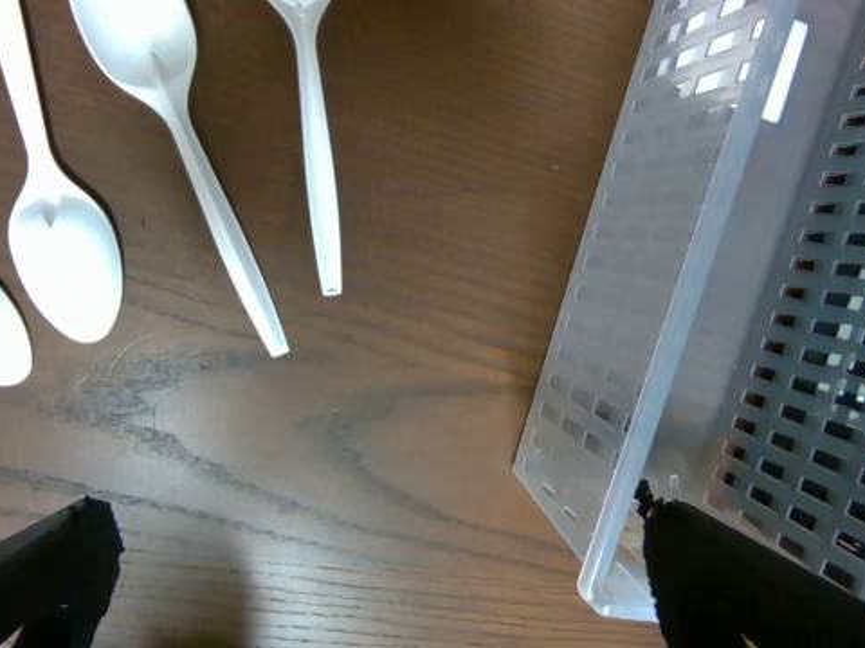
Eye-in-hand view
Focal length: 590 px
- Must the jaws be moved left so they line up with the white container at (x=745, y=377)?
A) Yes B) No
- B) No
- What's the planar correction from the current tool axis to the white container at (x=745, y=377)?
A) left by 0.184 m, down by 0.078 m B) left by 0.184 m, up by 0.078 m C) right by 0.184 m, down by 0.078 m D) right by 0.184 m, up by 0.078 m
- C) right by 0.184 m, down by 0.078 m
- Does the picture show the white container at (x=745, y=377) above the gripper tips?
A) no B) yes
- B) yes
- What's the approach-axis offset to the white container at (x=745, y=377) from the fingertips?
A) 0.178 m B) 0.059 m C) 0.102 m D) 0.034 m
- A) 0.178 m
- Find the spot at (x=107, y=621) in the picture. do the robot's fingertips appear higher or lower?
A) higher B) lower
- A) higher
